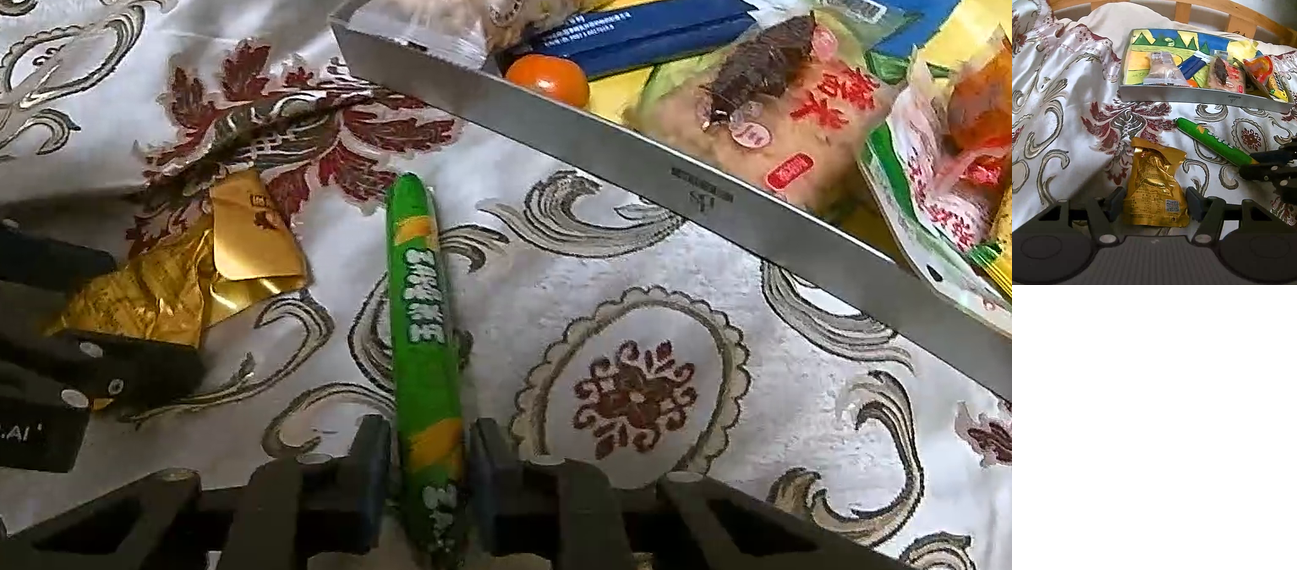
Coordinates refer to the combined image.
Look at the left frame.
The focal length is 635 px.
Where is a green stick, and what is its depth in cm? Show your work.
Location: (424, 344)
Endpoints: (393, 376), (459, 371)
Size in pixels = √((459 − 393)² + (376 − 371)²) = 66 px
Real size ≈ 1.6 cm
Depth = focal length × real size / size in pixels = 635 × 1.6 / 66 = 15.4 cm
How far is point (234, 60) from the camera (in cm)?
28.3
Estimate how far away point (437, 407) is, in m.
0.147
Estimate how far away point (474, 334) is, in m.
0.204
